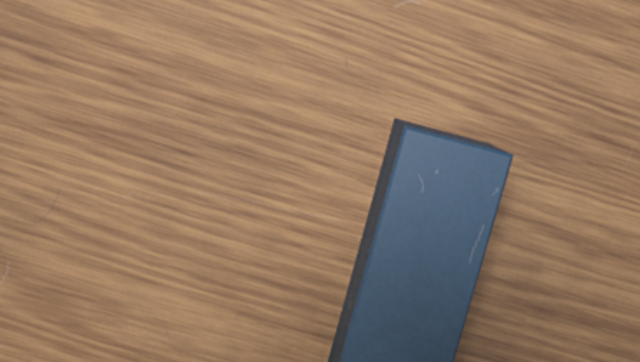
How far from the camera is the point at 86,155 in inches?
10.11

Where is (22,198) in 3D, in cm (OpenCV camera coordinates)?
(-10.3, 0.6, 25.9)

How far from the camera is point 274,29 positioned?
0.816 feet

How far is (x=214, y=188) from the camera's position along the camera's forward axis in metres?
0.258

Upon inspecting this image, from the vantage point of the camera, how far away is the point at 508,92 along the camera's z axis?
25.1cm

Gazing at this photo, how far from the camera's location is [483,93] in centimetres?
25.1

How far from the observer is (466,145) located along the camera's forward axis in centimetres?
21.6

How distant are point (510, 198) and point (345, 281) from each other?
2.62 inches

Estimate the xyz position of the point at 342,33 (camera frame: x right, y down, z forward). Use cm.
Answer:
(0.8, -5.1, 24.9)

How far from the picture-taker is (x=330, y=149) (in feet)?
0.836

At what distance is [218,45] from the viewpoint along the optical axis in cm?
25.0
